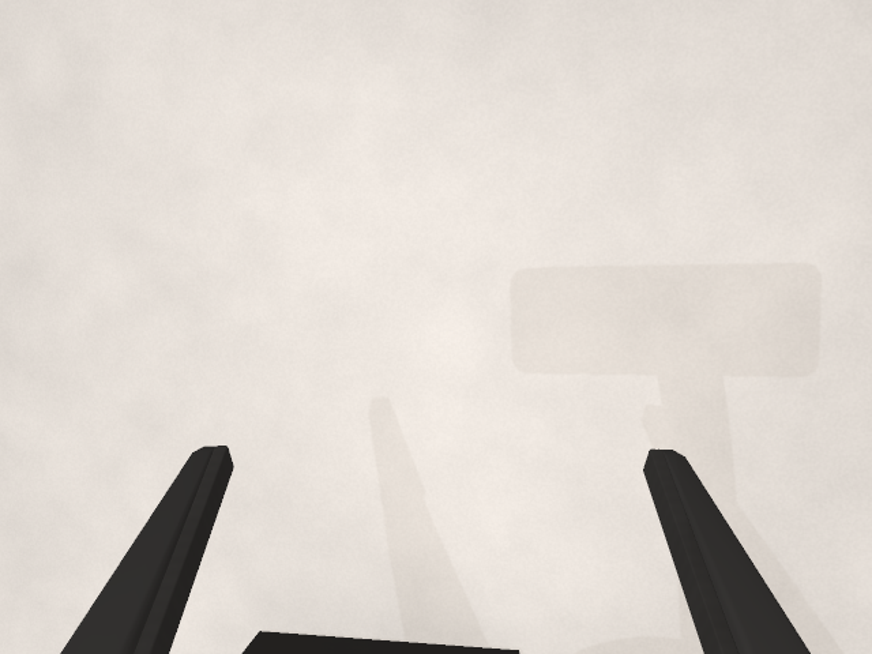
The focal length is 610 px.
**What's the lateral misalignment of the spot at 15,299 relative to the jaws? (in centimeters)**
13.4cm to the left

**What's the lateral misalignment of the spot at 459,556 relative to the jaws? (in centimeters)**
0.6cm to the right

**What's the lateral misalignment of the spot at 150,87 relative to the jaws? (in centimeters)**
8.4cm to the left

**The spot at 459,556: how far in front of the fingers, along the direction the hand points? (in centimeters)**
3.0cm

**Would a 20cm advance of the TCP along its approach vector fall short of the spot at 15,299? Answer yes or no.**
no

